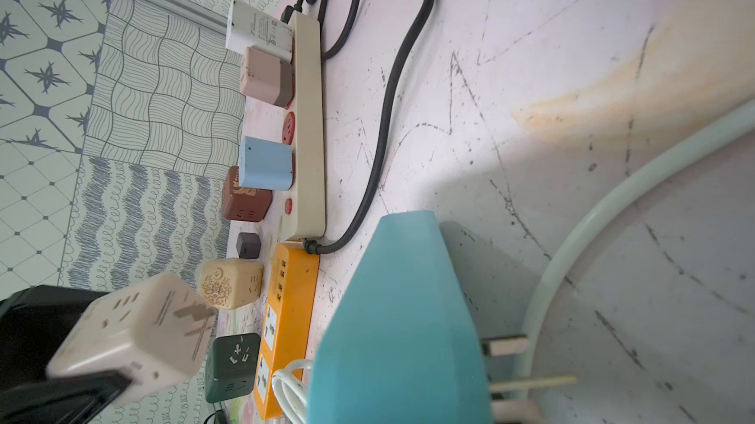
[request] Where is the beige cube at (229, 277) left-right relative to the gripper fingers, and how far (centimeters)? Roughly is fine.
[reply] left by 24
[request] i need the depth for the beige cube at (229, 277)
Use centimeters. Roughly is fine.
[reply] 39
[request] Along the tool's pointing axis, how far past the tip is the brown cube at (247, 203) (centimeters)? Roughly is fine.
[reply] 32
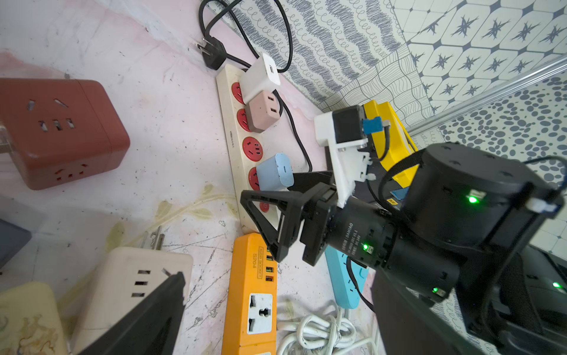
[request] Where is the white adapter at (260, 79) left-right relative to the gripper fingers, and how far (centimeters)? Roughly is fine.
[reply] left by 3
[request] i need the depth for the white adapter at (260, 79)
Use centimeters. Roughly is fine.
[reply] 28
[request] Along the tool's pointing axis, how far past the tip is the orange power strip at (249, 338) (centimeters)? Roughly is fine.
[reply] 5
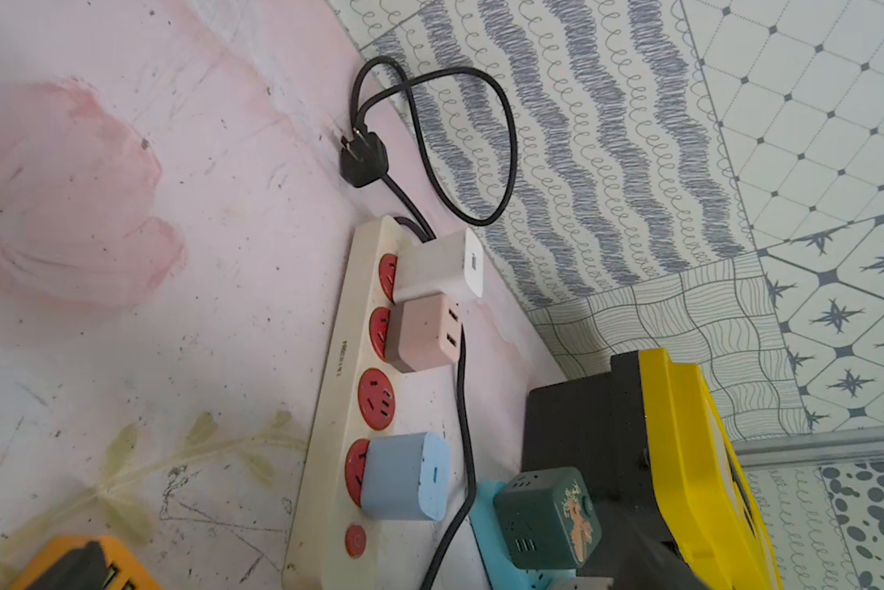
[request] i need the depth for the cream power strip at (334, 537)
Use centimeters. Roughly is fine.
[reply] 29
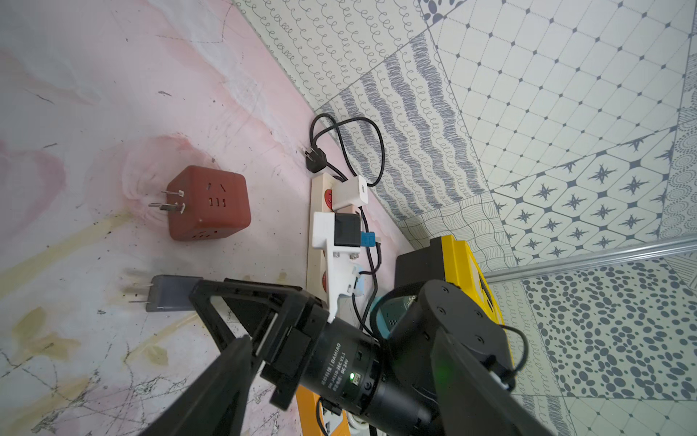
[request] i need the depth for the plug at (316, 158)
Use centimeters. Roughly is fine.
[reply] 45
